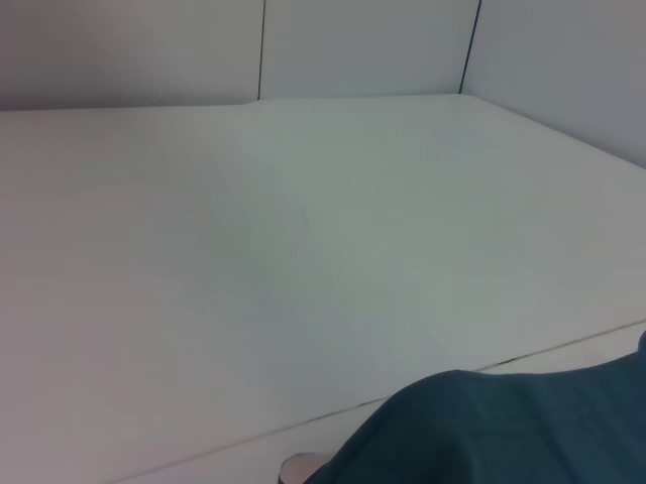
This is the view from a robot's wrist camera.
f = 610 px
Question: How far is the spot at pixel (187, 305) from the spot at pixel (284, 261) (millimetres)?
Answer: 95

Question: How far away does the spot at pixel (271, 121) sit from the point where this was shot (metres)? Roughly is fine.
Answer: 0.80

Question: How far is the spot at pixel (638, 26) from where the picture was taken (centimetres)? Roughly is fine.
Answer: 80

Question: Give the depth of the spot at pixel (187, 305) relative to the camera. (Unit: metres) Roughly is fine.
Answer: 0.42

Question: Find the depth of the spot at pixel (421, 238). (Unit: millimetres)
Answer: 549

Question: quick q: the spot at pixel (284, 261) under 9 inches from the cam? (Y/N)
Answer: N

